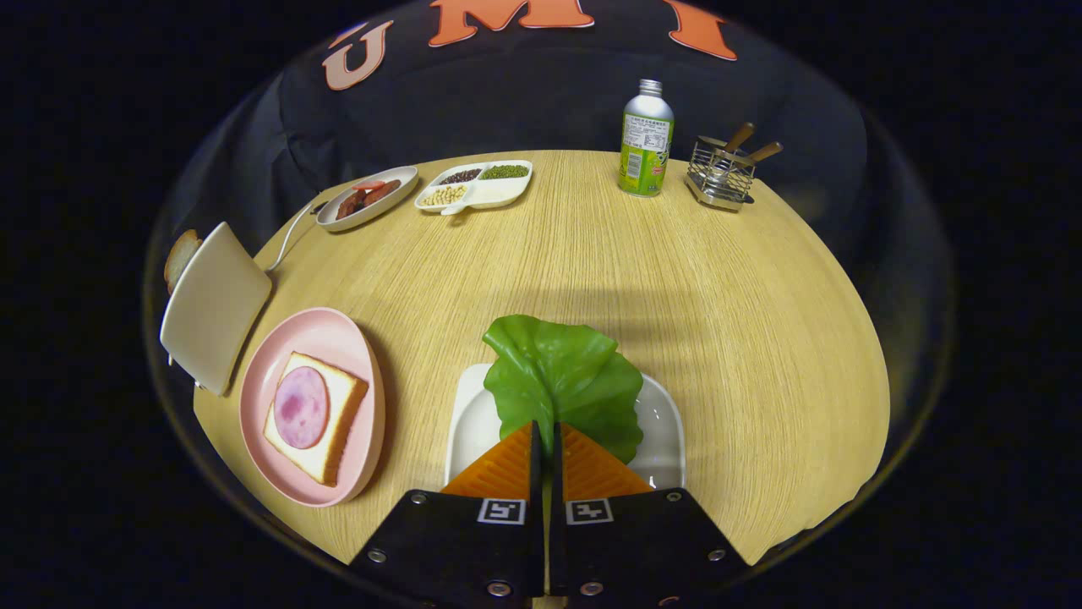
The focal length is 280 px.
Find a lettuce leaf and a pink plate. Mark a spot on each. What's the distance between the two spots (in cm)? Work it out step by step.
Lettuce leaf: at (561, 377), depth: about 14.9 cm
Pink plate: at (317, 332), depth: about 19.9 cm
Offset across the image: about 23.1 cm
Depth offset = 19.9 - 14.9 = 5.0 cm
Total distance = sqrt(offset across the image^2 + depth offset^2) = sqrt(23.1^2 + 5.0^2) = 23.6 cm
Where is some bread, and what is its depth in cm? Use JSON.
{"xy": [340, 390], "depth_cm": 15.3}
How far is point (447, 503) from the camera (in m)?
0.061
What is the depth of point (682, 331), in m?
0.198
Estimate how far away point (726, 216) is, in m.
0.284
